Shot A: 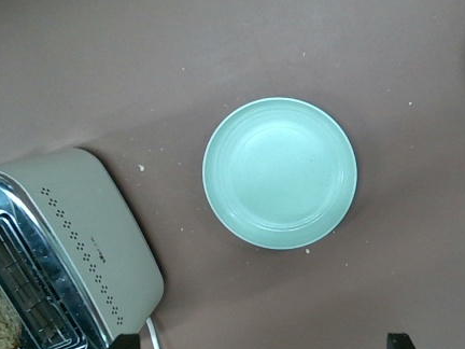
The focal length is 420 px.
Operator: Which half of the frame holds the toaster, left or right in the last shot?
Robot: Left.
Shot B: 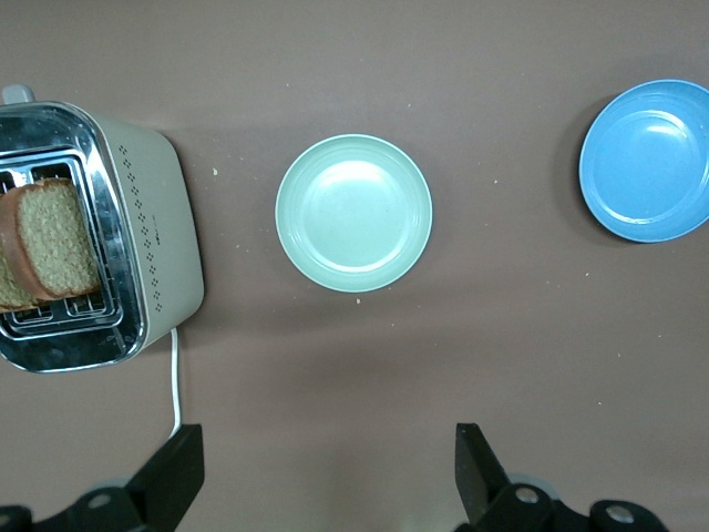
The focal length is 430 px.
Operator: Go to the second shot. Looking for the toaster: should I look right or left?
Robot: Left.
